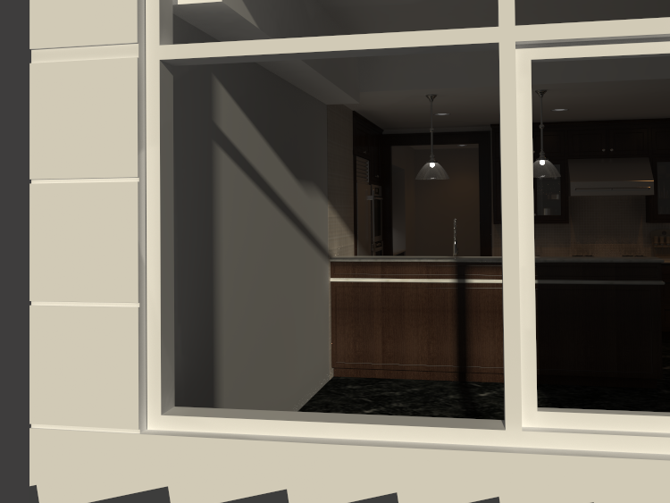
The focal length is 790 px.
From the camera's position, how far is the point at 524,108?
3.16m

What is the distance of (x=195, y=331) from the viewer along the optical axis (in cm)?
408

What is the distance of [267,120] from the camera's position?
209 inches

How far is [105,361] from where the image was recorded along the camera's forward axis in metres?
3.41

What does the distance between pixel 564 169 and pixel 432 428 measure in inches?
278

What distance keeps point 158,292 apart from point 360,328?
13.0ft

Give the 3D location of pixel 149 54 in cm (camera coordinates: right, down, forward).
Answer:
(-81, -86, 338)

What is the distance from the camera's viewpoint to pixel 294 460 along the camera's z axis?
10.7 feet

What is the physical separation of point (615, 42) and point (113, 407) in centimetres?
256

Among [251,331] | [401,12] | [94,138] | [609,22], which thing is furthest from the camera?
[401,12]

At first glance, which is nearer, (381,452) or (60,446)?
(381,452)

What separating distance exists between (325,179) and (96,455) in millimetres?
4027

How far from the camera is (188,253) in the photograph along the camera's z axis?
3975 mm

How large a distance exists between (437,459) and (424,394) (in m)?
3.52

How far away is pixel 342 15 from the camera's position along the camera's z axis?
5.84m

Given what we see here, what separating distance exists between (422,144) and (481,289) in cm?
375

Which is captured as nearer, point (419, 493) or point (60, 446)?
point (419, 493)

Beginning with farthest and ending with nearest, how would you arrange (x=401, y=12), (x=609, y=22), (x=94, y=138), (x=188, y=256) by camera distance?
(x=401, y=12) > (x=188, y=256) > (x=94, y=138) > (x=609, y=22)

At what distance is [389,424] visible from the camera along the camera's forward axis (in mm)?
3276

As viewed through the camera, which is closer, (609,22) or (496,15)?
(609,22)

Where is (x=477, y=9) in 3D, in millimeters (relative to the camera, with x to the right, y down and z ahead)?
(1052, -1784, 5710)

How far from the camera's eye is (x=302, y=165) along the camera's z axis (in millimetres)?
6230

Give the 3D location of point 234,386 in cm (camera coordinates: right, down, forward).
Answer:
(-59, 79, 469)
